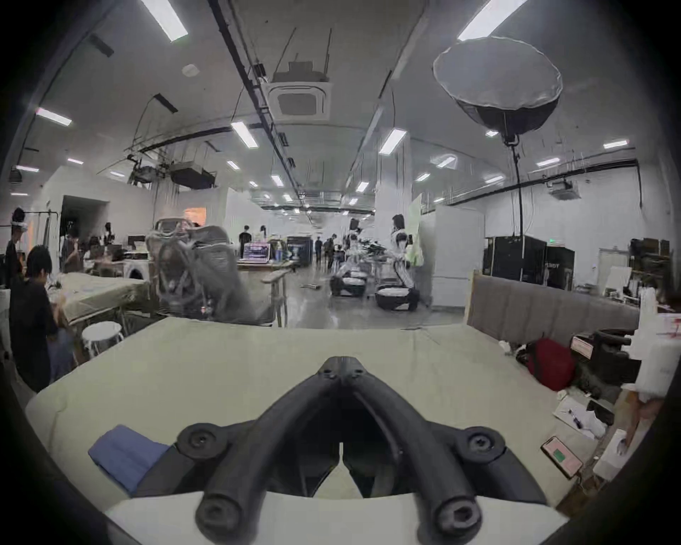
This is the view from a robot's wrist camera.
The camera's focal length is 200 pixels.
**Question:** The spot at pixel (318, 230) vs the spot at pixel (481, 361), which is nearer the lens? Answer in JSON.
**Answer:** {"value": "spot at pixel (481, 361)"}

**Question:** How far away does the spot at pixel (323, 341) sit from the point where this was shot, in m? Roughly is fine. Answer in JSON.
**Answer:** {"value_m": 1.0}

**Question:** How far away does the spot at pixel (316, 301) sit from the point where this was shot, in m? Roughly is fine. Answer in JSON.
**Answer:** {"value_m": 3.6}

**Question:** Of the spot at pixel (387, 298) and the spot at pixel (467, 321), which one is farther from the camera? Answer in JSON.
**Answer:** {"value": "spot at pixel (387, 298)"}

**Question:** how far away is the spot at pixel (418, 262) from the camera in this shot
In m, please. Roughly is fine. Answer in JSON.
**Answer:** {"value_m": 3.6}

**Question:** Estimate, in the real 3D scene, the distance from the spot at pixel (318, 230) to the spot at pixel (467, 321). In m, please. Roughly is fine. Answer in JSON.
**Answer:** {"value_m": 7.0}

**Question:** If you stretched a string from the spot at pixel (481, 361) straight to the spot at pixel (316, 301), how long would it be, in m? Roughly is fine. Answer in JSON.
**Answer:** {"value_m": 3.1}

